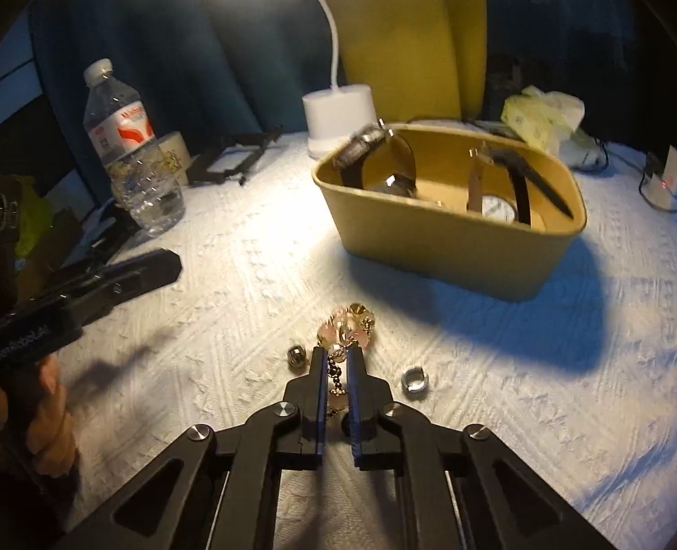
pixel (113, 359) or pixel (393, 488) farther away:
pixel (113, 359)
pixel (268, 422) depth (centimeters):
6.9
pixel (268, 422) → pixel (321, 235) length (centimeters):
15.5
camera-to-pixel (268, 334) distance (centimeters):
15.2
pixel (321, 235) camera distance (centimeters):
20.6
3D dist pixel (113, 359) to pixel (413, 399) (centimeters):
21.7
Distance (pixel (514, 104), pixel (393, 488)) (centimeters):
40.6
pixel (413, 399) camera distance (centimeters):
11.3
